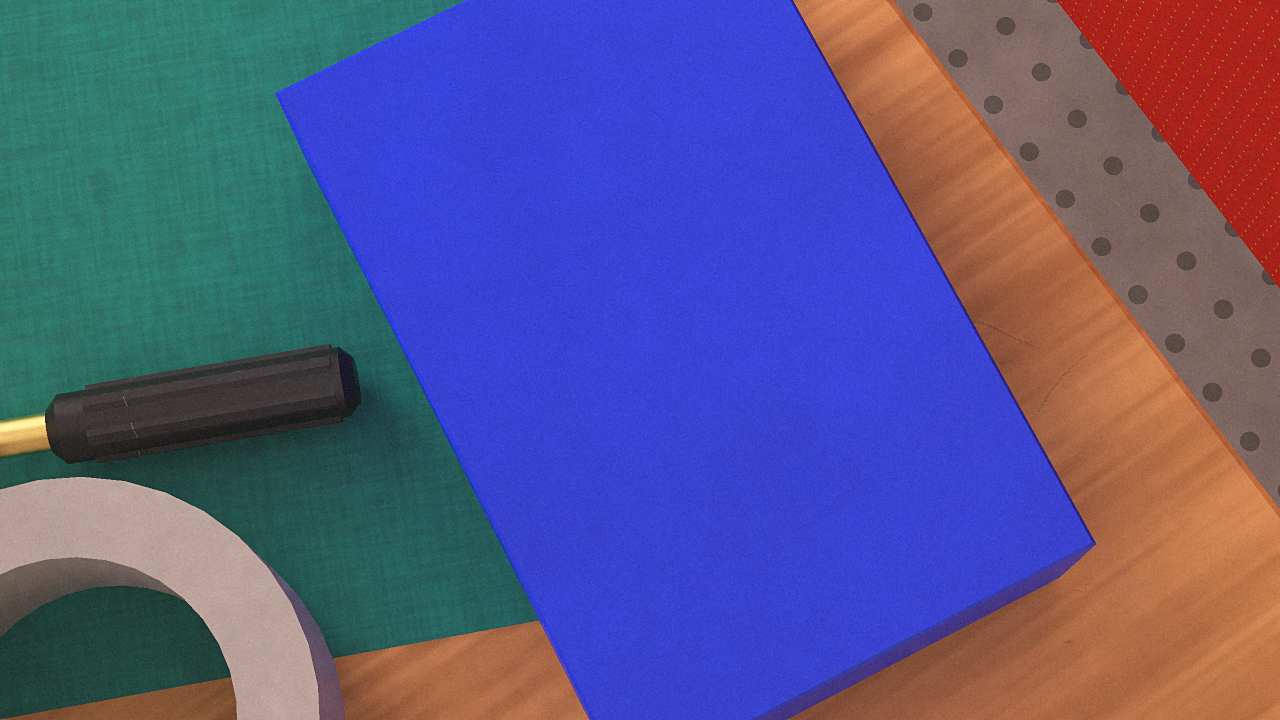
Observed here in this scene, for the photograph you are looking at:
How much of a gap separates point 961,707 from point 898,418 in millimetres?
84

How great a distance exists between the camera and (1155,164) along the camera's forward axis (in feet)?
4.81

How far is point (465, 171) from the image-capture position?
0.59 meters

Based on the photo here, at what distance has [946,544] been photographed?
0.57 meters

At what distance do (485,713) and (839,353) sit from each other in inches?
4.94

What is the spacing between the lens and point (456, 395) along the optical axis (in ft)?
1.89

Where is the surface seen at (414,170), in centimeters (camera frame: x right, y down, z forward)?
(-5.2, -4.3, 58.6)

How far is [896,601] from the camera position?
1.849 feet

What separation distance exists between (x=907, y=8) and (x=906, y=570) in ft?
3.15

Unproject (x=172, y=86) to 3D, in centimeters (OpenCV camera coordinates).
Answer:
(-11.9, -6.9, 65.0)

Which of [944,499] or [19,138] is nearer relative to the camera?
[944,499]

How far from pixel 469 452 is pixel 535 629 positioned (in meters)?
0.07

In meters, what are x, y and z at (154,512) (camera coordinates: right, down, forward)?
(-0.109, 0.034, 0.578)

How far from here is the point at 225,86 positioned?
2.134 feet

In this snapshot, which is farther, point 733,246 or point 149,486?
point 149,486

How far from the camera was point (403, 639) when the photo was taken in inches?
24.38

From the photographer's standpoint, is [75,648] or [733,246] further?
[75,648]

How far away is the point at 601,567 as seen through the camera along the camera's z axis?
0.57m

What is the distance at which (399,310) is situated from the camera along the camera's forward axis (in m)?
0.58

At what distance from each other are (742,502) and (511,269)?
0.244ft

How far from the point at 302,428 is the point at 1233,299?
926mm
